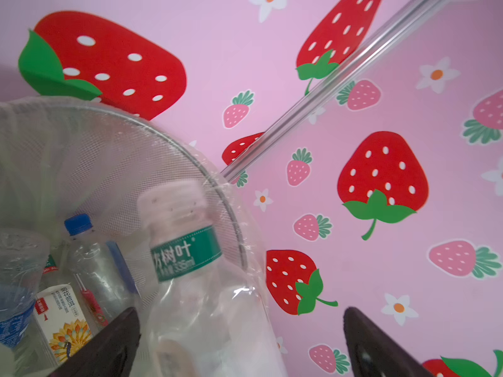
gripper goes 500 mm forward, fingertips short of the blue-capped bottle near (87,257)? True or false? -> False
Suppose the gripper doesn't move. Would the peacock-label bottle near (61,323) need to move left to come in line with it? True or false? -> False
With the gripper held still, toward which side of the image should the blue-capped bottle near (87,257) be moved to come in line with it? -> Right
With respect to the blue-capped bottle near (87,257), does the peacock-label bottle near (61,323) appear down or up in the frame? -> Down
